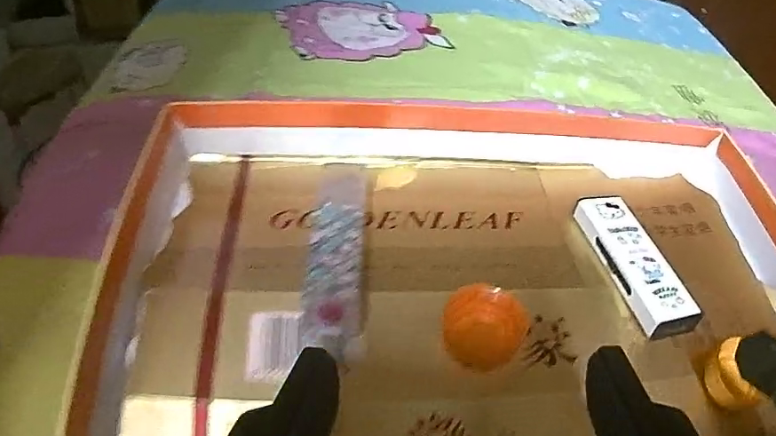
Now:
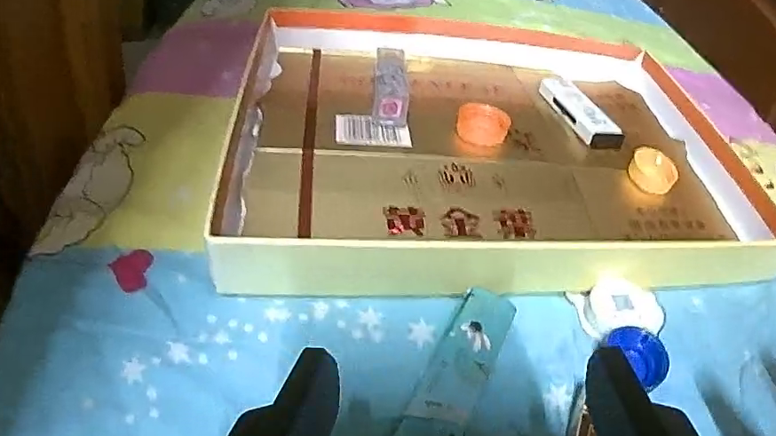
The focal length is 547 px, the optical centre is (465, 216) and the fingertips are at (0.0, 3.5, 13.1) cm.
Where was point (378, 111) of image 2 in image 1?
[313, 316]
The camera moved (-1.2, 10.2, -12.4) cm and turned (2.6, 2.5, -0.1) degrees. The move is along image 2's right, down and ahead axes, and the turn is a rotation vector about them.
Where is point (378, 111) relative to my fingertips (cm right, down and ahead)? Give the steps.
Same point in image 1: (313, 316)
Lens distortion: small
Without the rotation = (313, 316) rotated by (-2.6, -2.5, 0.1) degrees = (285, 343)
Shift in y = 343 - 111 = 232 px
Pixels from centre = 343 - 216 = 127 px
Depth = (focal length * move down - pixels from centre * move ahead) / shift = (547 * 10.2 - 127 * (-12.4)) / 232 = (5579.4 - (-1574.8)) / 232 = 7154.2 / 232 = 30.8 cm
Right of the camera ~ -5.0 cm
Down from the camera ~ -6.1 cm
Offset = (right, down, depth) - fingertips = (-5.0, -6.1, 30.8) - (0.0, 3.5, 13.1) = (-5.0, -9.6, 17.7) cm
Would closing now pinch that exact spot? no
